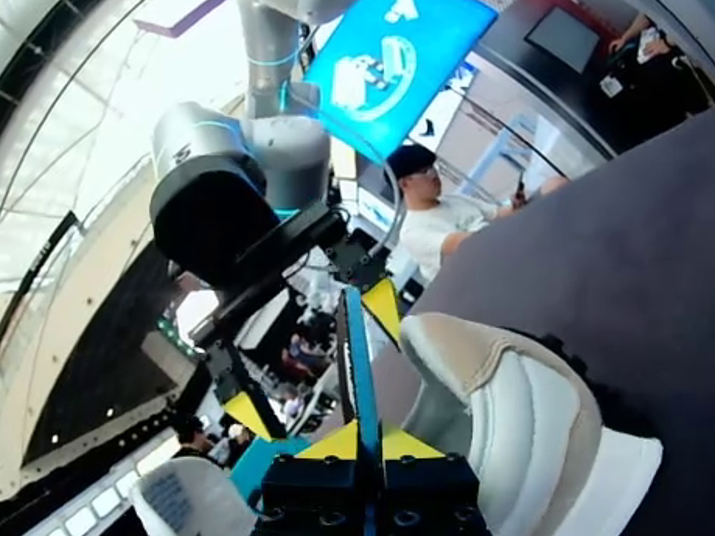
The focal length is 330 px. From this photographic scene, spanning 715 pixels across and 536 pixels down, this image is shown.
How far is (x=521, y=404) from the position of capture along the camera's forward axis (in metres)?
0.08

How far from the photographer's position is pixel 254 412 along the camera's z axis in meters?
0.17

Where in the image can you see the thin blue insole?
(359, 355)

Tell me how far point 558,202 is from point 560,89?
144.6cm

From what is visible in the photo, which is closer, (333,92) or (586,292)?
(586,292)

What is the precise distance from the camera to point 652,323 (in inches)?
5.08

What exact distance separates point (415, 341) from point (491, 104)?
10.516 feet

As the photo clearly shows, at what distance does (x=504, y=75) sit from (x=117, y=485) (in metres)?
7.67

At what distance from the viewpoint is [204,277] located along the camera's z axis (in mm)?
204

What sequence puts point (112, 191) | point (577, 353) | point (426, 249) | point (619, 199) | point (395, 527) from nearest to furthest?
1. point (395, 527)
2. point (577, 353)
3. point (619, 199)
4. point (426, 249)
5. point (112, 191)

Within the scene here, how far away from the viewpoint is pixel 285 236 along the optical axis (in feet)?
0.67

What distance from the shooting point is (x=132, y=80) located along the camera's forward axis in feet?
10.96

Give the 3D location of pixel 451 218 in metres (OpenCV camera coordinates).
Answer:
(0.396, -0.216, 1.348)

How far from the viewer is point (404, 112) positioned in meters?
1.45

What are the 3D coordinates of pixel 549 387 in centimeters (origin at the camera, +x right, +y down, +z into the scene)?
(5.9, 3.6, 8.4)

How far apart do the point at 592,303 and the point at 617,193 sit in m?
0.14

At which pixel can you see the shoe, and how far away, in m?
(529, 448), 0.075 m

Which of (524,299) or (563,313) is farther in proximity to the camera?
(524,299)

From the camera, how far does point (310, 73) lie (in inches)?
60.31
